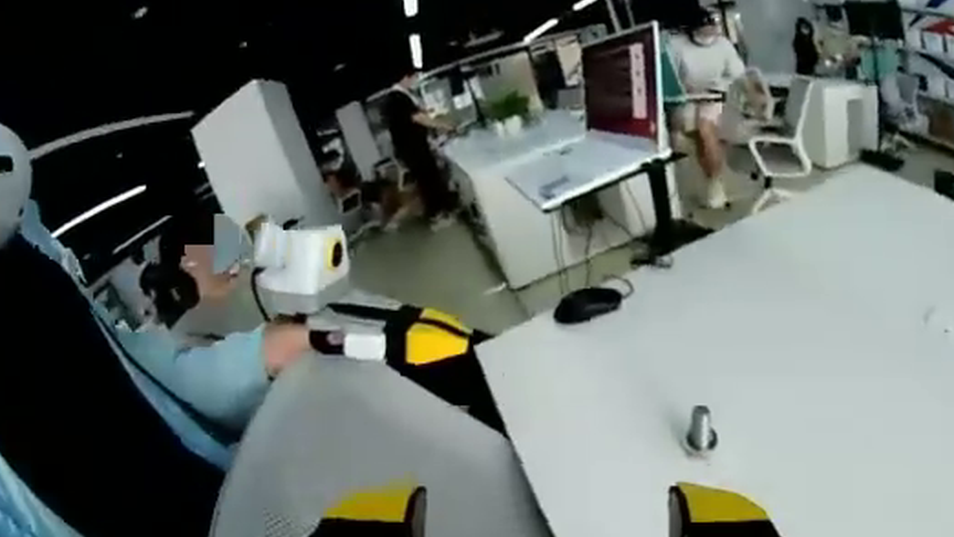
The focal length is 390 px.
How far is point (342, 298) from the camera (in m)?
0.333
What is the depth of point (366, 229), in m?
4.703
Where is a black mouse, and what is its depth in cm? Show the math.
Location: (585, 304)
Edge pixels: (555, 314), (621, 292)
Apparent size = sqrt((621 - 555)^2 + (314 - 292)^2) = 70 px
True size ≈ 11.2 cm
Depth = focal length * true size / apparent size = 390 * 11.2 / 70 = 62.4 cm
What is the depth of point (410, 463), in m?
0.325
